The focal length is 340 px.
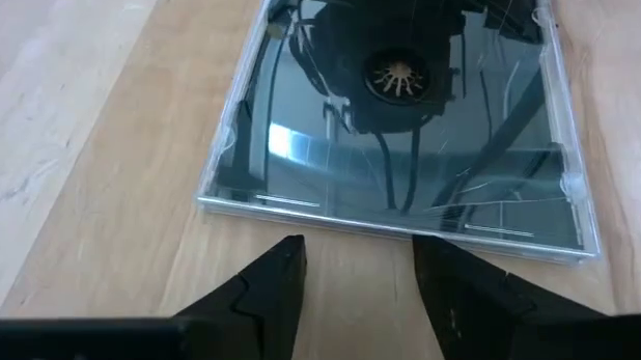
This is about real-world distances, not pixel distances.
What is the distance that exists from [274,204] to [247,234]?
1.1 cm

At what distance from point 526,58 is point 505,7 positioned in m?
0.025

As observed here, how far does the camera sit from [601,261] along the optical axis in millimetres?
91

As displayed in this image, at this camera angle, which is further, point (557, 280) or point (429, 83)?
point (429, 83)

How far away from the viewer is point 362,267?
3.68 inches

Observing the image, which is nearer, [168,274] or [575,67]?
[168,274]

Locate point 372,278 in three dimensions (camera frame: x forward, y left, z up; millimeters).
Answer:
(92, -14, -27)

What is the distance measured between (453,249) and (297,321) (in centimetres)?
4.6

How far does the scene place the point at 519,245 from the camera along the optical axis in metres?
0.091

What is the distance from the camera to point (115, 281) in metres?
0.091

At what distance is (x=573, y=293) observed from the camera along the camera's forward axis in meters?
0.088

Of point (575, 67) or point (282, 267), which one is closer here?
point (282, 267)

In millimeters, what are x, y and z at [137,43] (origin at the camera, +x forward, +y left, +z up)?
(123, 67, 50)

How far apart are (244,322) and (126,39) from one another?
117 millimetres

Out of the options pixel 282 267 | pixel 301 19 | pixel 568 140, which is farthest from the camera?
pixel 301 19

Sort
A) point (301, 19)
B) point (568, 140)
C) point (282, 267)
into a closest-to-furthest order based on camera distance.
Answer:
point (282, 267), point (568, 140), point (301, 19)

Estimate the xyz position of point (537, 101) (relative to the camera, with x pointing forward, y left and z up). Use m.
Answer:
(0.109, -0.072, 0.026)

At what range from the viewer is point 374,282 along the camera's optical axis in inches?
3.62

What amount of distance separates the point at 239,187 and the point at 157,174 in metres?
0.026

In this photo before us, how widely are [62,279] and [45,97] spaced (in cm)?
6.5

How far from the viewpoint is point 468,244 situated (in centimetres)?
9.4

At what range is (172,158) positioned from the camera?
0.344ft

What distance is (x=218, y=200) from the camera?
0.098 meters
